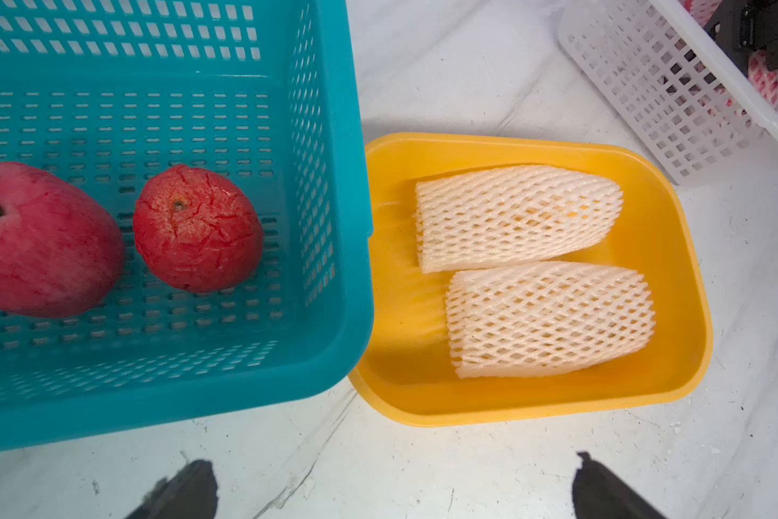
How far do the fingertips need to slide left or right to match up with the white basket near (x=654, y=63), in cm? Something like 20.5 cm right.
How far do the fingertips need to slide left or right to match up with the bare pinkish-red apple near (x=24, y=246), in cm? Something like 17.8 cm left.
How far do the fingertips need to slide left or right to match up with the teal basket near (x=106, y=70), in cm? Something like 21.2 cm left.
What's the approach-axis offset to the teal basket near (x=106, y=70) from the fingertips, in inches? The teal basket near (x=106, y=70): 9.2 in.
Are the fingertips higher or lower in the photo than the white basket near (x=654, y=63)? The fingertips are lower in the photo.
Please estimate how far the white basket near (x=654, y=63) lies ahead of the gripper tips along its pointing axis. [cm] It's 27.0 cm.
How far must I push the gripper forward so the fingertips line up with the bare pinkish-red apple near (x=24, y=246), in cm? Close to 9.6 cm.
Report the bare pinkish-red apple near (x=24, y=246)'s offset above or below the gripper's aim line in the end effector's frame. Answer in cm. Go 2.3 cm up.
